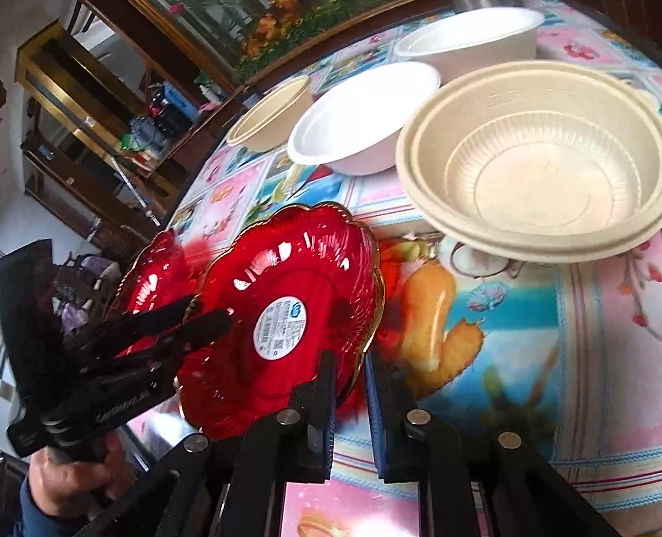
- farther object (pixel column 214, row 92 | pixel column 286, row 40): Pixel column 214, row 92.
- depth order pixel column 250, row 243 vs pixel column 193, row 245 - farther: Pixel column 193, row 245.
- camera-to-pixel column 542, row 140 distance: 14 centimetres.
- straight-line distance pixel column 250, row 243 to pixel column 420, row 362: 15 centimetres.
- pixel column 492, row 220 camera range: 14 centimetres.
